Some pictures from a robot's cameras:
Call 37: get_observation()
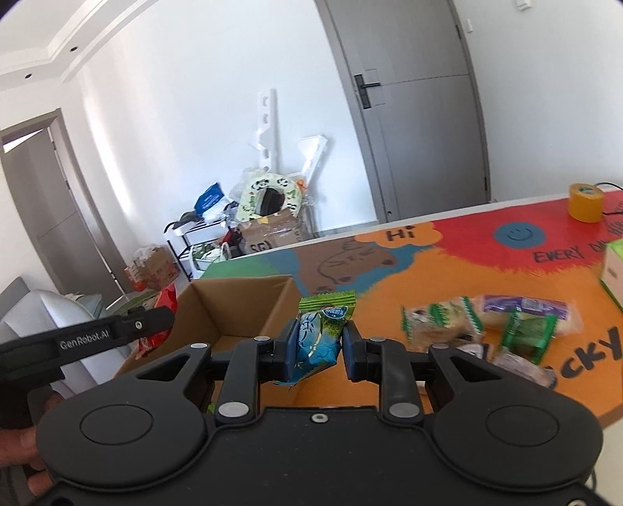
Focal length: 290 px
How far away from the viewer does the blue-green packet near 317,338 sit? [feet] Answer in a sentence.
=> The camera depth at the blue-green packet near 317,338 is 0.4 ft.
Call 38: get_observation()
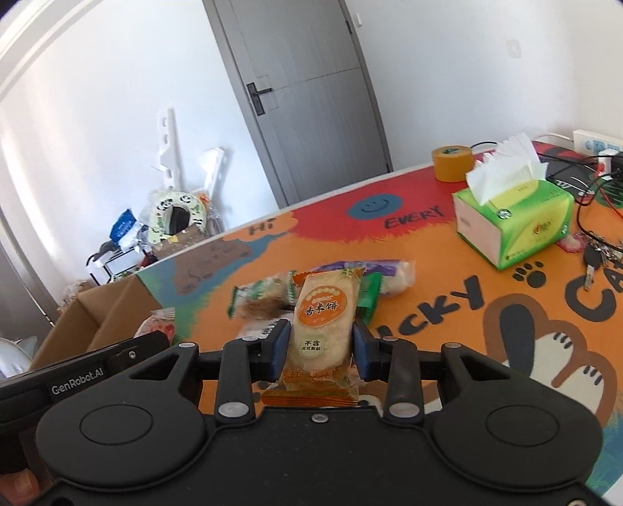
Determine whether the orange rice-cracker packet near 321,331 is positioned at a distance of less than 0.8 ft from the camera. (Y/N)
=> Y
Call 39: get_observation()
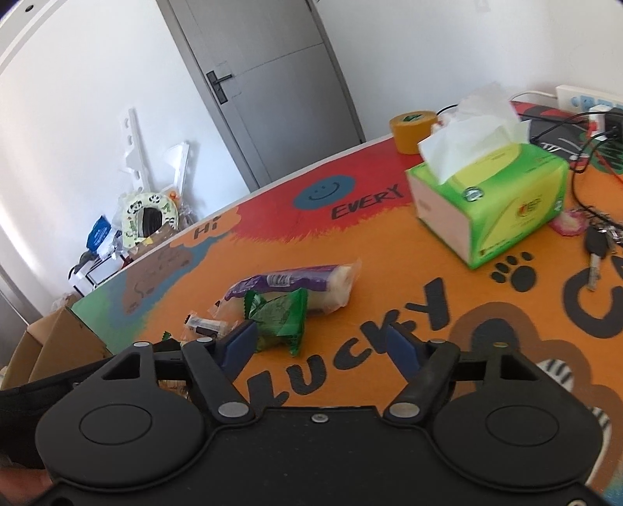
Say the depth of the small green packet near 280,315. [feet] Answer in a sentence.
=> The small green packet near 280,315 lies at roughly 0.7 ft from the camera.
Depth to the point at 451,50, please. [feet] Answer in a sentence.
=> In this image, the depth of the point at 451,50 is roughly 2.1 ft.
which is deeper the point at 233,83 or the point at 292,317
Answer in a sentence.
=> Between the point at 233,83 and the point at 292,317, the greater distance from the camera belongs to the point at 233,83.
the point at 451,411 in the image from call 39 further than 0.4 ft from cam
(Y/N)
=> N
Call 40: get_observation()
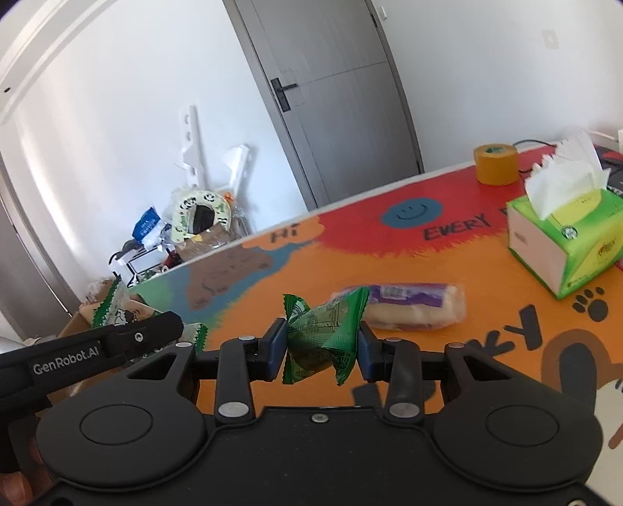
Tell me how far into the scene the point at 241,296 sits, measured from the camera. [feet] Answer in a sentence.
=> Relative to the camera, the point at 241,296 sits at a depth of 1.3 ft.
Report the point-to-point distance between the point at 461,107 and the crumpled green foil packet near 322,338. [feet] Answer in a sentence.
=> The distance of the point at 461,107 from the crumpled green foil packet near 322,338 is about 4.3 ft.
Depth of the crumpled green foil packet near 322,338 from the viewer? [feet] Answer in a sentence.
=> From the viewpoint of this photo, the crumpled green foil packet near 322,338 is 0.4 ft away.
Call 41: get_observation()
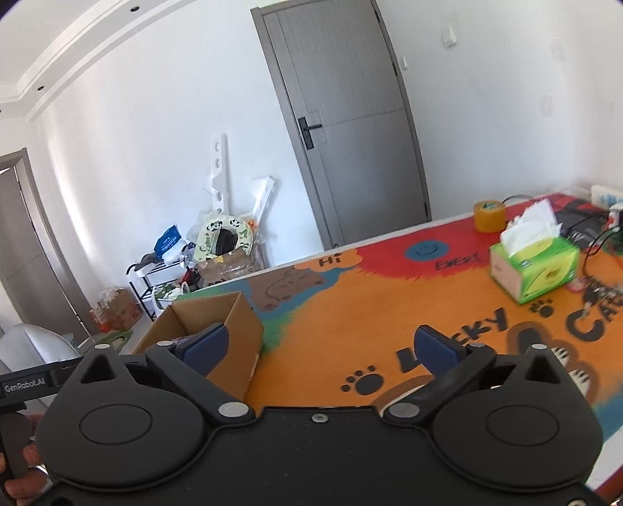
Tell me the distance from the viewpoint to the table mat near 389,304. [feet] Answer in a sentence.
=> The table mat near 389,304 lies at roughly 1.5 ft from the camera.
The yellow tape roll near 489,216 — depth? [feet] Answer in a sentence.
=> The yellow tape roll near 489,216 appears at a camera distance of 1.8 ft.
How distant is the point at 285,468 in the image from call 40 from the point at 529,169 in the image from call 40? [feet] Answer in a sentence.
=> The Euclidean distance from the point at 529,169 in the image from call 40 to the point at 285,468 in the image from call 40 measures 1.8 ft.
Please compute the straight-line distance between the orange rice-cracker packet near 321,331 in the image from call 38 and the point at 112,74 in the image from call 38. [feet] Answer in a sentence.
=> A straight line from the orange rice-cracker packet near 321,331 in the image from call 38 to the point at 112,74 in the image from call 38 would be 7.4 ft long.
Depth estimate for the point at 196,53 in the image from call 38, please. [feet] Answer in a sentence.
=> The point at 196,53 in the image from call 38 lies at roughly 4.6 ft from the camera.
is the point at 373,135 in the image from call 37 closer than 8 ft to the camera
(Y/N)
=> Y
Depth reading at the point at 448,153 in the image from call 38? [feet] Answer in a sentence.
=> The point at 448,153 in the image from call 38 lies at roughly 1.6 ft from the camera.
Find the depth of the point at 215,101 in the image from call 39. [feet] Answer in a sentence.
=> The camera depth at the point at 215,101 in the image from call 39 is 5.0 ft.
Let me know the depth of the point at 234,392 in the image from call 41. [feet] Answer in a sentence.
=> The z-distance from the camera to the point at 234,392 in the image from call 41 is 1.1 ft.
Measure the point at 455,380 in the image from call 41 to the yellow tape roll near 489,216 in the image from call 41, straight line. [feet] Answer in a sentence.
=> A straight line from the point at 455,380 in the image from call 41 to the yellow tape roll near 489,216 in the image from call 41 would be 2.0 ft long.
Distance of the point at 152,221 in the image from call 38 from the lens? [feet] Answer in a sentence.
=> The point at 152,221 in the image from call 38 is at a depth of 5.1 ft.
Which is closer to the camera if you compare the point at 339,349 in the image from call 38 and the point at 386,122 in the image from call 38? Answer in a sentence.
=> Looking at the point at 339,349 in the image from call 38 and the point at 386,122 in the image from call 38, the camera sits closer to the point at 339,349 in the image from call 38.
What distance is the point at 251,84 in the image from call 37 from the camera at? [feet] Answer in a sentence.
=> The point at 251,84 in the image from call 37 appears at a camera distance of 5.4 ft.
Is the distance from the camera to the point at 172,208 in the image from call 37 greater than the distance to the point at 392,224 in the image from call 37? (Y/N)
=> Y
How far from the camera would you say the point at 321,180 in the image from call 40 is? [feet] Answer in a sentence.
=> The distance between the camera and the point at 321,180 in the image from call 40 comes out to 6.3 ft.
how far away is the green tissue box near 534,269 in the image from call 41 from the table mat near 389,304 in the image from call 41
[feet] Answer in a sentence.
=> The distance separating the table mat near 389,304 in the image from call 41 and the green tissue box near 534,269 in the image from call 41 is roughly 0.8 ft.
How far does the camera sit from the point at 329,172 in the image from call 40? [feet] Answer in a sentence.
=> The camera is separated from the point at 329,172 in the image from call 40 by 6.2 ft.
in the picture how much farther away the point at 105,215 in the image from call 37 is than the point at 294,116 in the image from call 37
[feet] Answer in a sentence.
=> With the point at 294,116 in the image from call 37 set to zero depth, the point at 105,215 in the image from call 37 sits at 1.5 ft.
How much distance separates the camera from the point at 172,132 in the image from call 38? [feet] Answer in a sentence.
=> The depth of the point at 172,132 in the image from call 38 is 5.3 ft.
